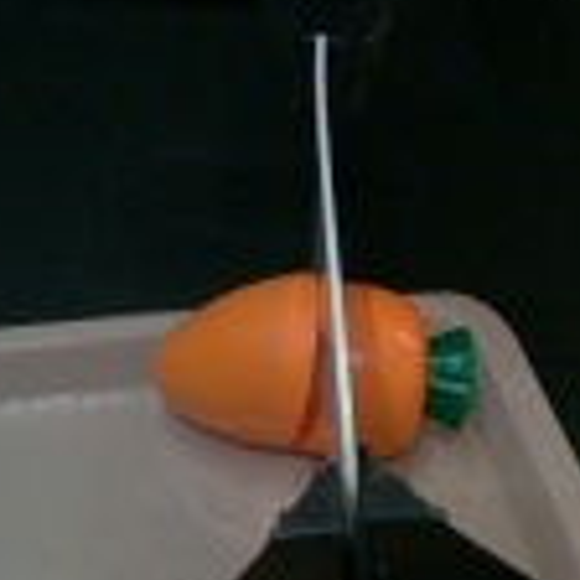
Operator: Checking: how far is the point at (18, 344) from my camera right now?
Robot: Roughly 22 cm.
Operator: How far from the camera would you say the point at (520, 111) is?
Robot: Roughly 33 cm.
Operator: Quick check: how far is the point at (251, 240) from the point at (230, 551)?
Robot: Roughly 9 cm.
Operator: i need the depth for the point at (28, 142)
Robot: Roughly 29 cm.
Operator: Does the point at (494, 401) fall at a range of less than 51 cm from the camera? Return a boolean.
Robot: True
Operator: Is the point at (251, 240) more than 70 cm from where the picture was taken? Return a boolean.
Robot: False
